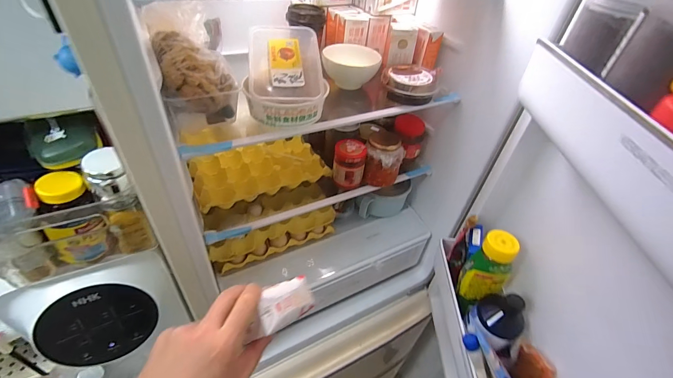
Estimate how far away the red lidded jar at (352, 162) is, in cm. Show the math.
Endpoints: (351, 138), (346, 191)
Actual size ≈ 11.8 cm
Size in pixels = √((351 - 346)² + (191 - 138)²) = 53 px
Focal length ≈ 320 px
Depth = focal length · actual size / size in pixels = 320 · 11.8 / 53 = 71.2 cm
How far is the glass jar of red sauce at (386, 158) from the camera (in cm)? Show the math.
Endpoints: (382, 129), (382, 187)
Actual size ≈ 13.3 cm
Size in pixels = 187 - 129 = 58 px
Depth = focal length · actual size / size in pixels = 320 · 13.3 / 58 = 73.4 cm
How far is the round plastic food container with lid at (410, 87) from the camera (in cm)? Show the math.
Endpoints: (382, 83), (437, 83)
Actual size ≈ 11.3 cm
Size in pixels = 437 - 382 = 55 px
Depth = focal length · actual size / size in pixels = 320 · 11.3 / 55 = 65.7 cm
